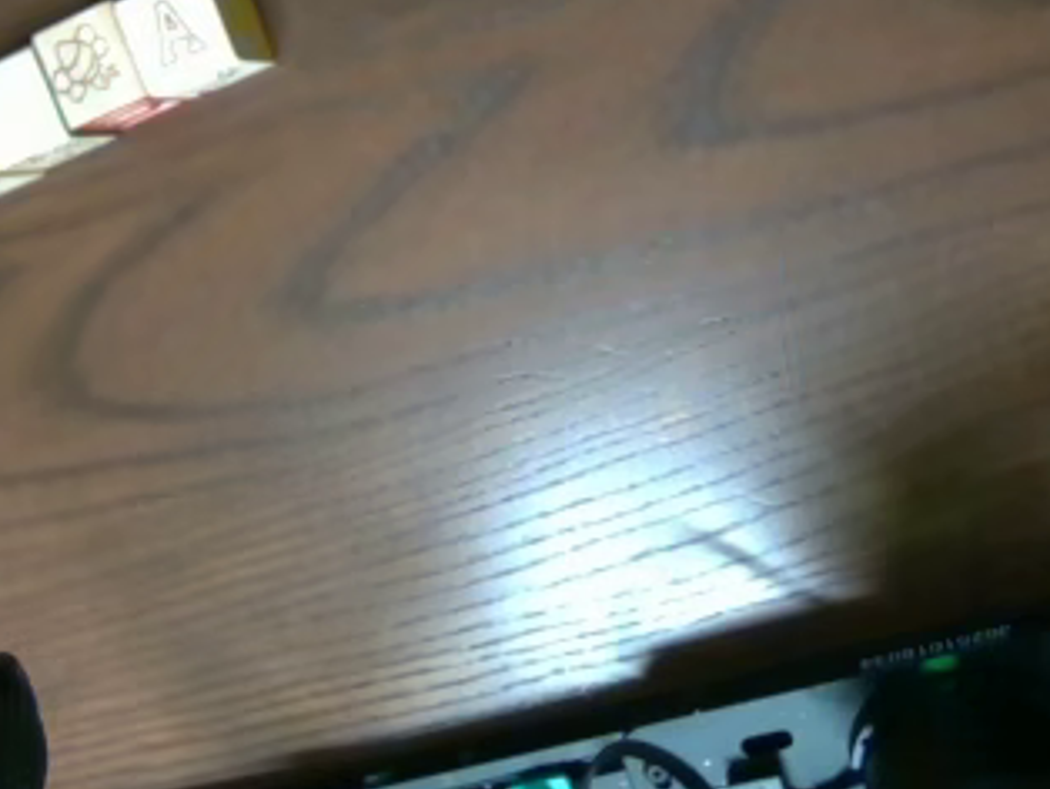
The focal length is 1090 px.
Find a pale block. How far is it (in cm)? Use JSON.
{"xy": [25, 138], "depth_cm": 33.2}
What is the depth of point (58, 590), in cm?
39.5
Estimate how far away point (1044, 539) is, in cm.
32.8
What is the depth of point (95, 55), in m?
0.32
